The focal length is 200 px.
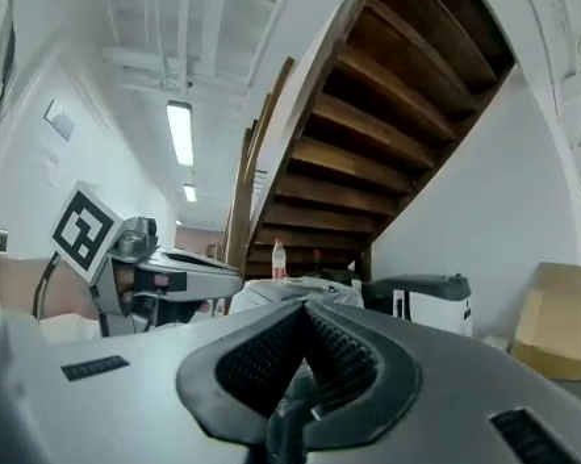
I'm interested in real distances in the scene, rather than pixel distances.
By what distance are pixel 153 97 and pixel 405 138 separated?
2311 mm

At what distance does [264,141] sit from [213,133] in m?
1.028

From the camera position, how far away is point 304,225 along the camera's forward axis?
154.4 centimetres

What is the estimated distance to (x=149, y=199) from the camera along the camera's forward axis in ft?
9.018

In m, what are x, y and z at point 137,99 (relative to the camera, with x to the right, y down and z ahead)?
(-1.600, -1.262, 1.477)

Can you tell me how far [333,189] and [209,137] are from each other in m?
1.688

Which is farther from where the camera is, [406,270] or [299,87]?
[406,270]

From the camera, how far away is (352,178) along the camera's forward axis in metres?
1.346

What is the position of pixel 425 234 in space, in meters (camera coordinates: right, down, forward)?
(1.107, 0.052, 1.432)

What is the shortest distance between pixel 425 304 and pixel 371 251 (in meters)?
1.024

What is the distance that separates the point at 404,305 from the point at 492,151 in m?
1.237

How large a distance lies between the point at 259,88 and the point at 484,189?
1.776 metres

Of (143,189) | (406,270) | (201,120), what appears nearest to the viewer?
(406,270)

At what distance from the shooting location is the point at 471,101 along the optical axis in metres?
0.857

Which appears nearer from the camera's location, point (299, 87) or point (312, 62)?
point (312, 62)

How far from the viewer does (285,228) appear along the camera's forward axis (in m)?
1.672

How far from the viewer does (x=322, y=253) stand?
1996 millimetres

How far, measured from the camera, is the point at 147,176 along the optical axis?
8.266ft

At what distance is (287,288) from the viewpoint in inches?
35.78

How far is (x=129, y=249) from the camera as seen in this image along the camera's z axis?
6.87 inches

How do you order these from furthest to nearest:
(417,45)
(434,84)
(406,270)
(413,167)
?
1. (406,270)
2. (413,167)
3. (434,84)
4. (417,45)

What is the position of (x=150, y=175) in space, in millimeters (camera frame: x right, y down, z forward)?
(-2116, -775, 2595)

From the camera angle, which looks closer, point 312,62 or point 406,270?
point 312,62
